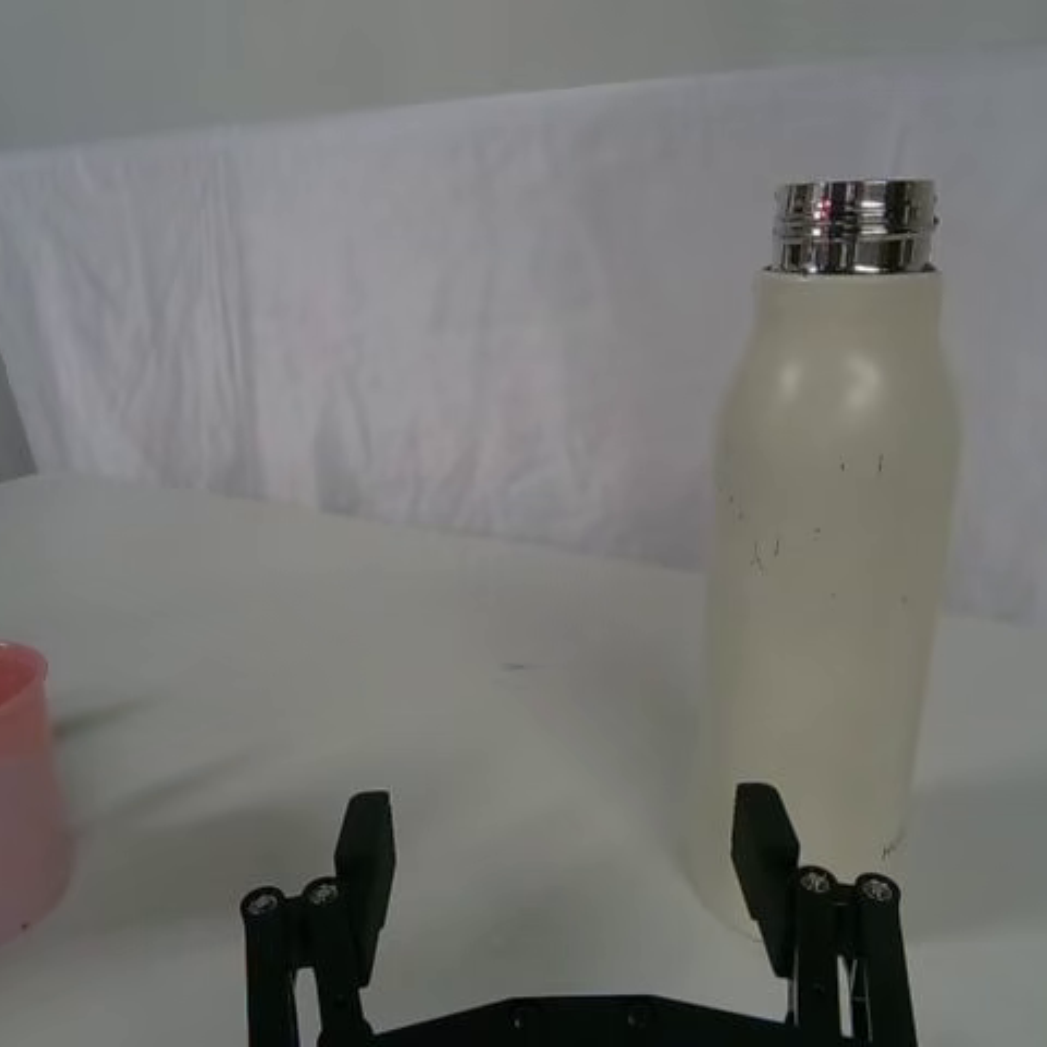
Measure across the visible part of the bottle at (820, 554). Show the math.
Physical size ~ 6.2 cm
Endpoints: (712, 548), (942, 562)
Apparent size = sqrt((942 - 712)**2 + (562 - 548)**2) = 230 px
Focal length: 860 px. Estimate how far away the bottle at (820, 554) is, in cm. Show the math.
Depth = focal length * physical size / apparent size = 860 * 6.2 / 230 = 23.2 cm
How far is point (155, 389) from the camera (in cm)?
83.8
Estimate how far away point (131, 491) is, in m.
0.793
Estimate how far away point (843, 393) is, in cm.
21.4
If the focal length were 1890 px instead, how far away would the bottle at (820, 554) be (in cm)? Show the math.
Depth = focal length * physical size / apparent size = 1890 * 6.2 / 230 = 50.9 cm
